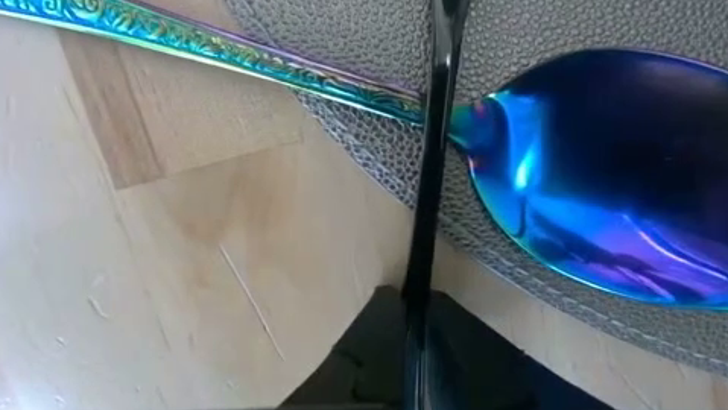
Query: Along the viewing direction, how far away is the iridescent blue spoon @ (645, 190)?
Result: 92 millimeters.
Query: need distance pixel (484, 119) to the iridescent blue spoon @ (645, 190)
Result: 34 millimeters.
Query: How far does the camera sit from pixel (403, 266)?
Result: 99 millimeters.
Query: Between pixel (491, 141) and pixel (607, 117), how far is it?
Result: 22 millimeters.
